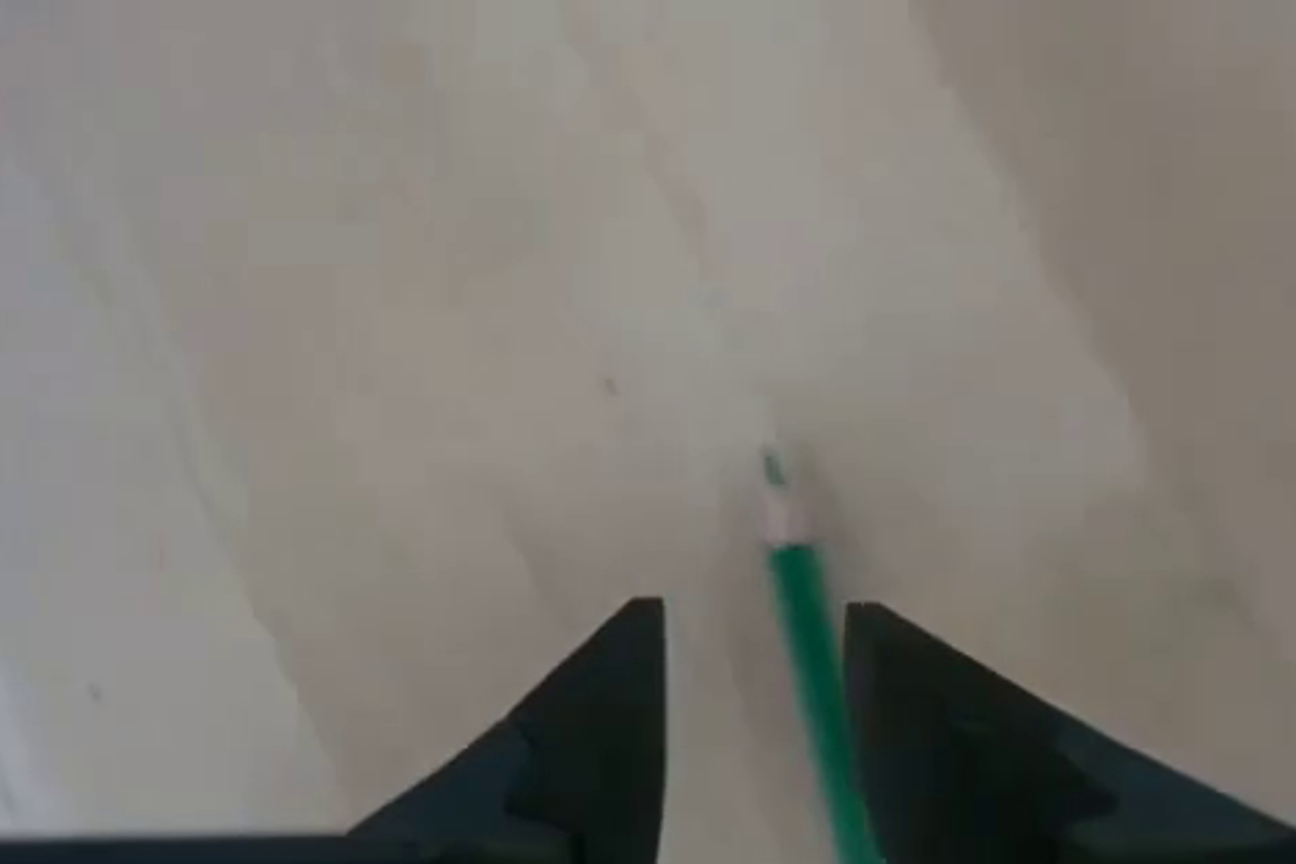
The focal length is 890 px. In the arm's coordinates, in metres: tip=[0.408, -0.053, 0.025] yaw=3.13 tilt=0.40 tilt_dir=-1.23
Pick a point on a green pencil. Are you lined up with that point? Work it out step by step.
Green pencil: at (802, 592)
Spot straight below the gripper: (780, 614)
Error right in the picture ≈ 0.004 m
Error up in the picture ≈ 0.004 m
Picture right, in the arm's axes = (cos(yaw), sin(yaw)) = (cos(3.13), sin(3.13)) = (-1.000, 0.012)
Picture up, in the arm's axes = (-sin(yaw), cos(yaw)) = (-0.012, -1.000)
Move = error right · picture right + error up · picture up = 0.004 · (-1.000, 0.012) + 0.004 · (-0.012, -1.000) = (-0.004, -0.004) m
Target = tip + move = (0.408, -0.053) + (-0.004, -0.004) = (0.404, -0.057) m
Length of the move = √((-0.004)² + (-0.004)²) = 0.006 m
Lined up (within 0.02 m)? 0.006 < 0.02, so yes
